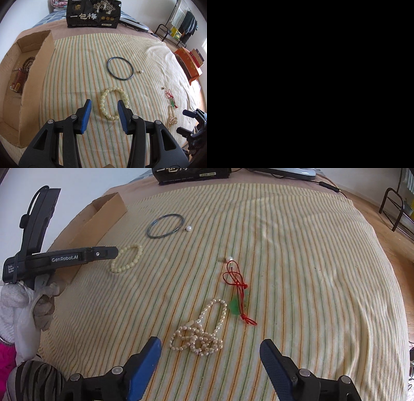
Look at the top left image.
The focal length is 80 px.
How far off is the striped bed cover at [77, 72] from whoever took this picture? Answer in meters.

0.165 m

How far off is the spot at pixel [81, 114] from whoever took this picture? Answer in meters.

0.084 m

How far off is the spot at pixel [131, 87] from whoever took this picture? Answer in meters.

0.170 m

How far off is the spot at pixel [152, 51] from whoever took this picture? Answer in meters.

0.265 m

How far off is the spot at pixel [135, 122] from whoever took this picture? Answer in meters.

0.068 m

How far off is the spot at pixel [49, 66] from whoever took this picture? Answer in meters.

0.160 m

